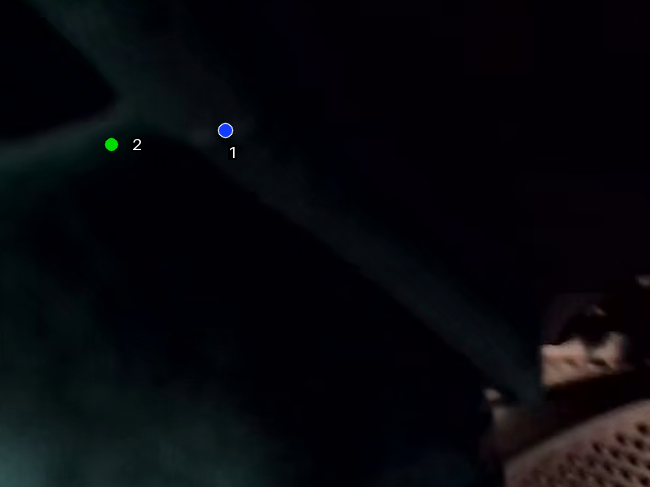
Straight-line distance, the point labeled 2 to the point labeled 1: 16 mm.
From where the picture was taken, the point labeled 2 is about 50 mm away.
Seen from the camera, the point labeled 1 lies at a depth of 50 mm.
